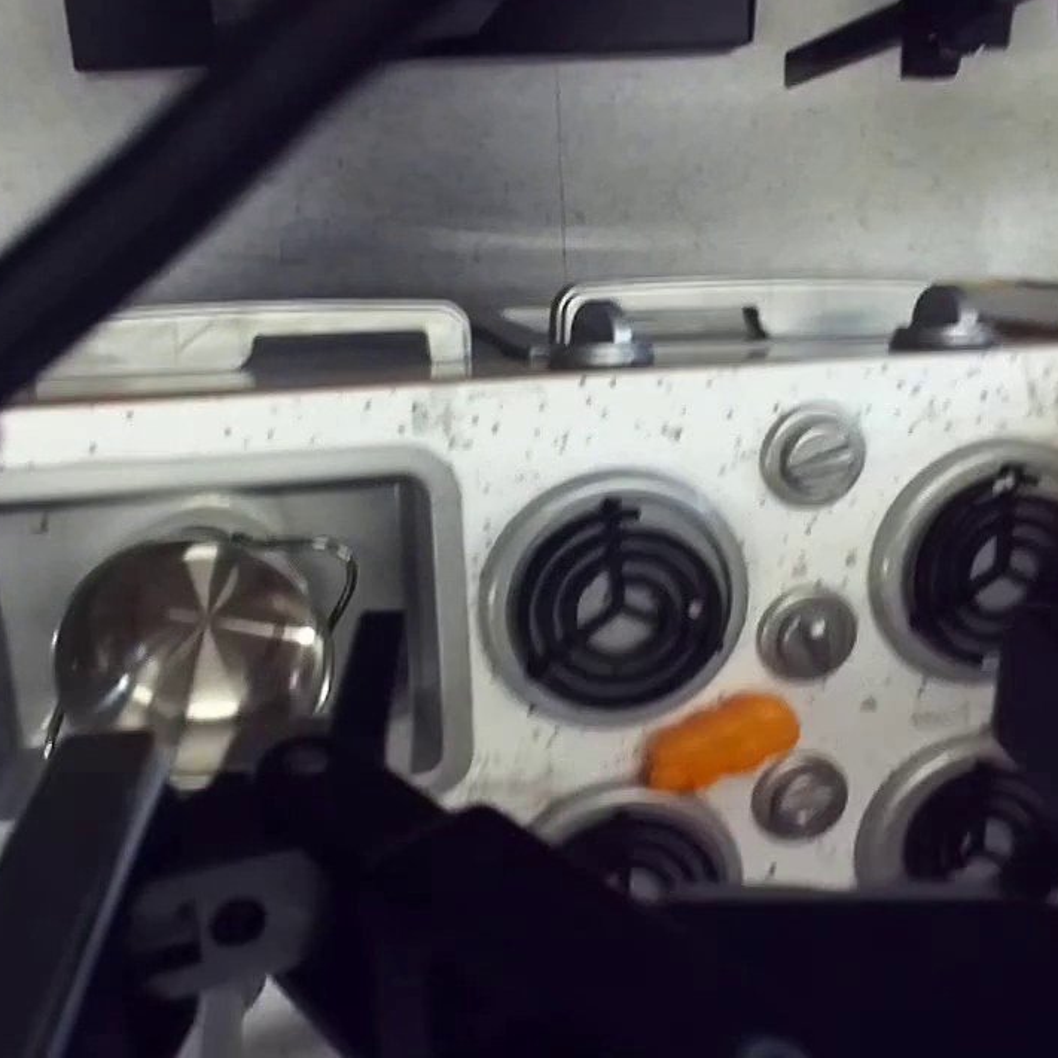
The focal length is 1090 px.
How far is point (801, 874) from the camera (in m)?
0.602
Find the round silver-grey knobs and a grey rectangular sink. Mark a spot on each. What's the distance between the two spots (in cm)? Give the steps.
Round silver-grey knobs: at (801, 796), depth ≈ 58.1 cm
Grey rectangular sink: at (448, 610), depth ≈ 52.6 cm
Gap across the image ≈ 21.1 cm
Depth gap = 58.1 − 52.6 = 5.5 cm
Distance = √(gap across the image² + depth gap²) = √(21.1² + 5.5²) = 21.8 cm
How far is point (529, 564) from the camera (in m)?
0.524
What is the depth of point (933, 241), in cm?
110.0
